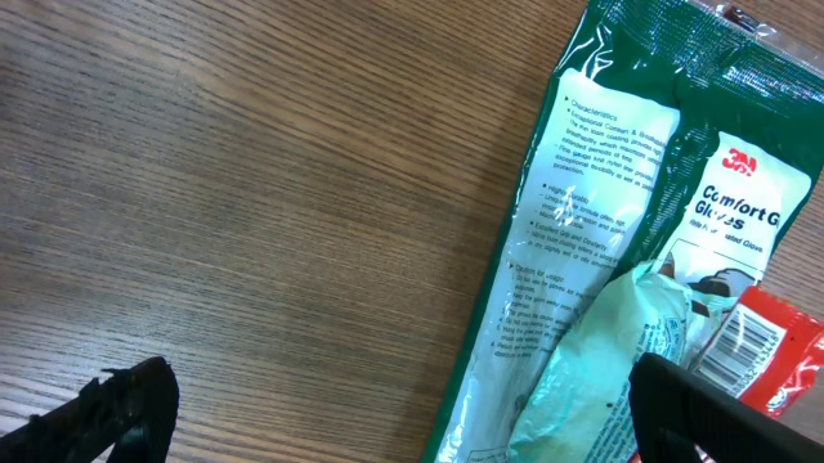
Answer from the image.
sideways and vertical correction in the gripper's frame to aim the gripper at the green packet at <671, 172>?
10.5 cm to the right, 2.0 cm up
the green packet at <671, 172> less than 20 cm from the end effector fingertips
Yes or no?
yes
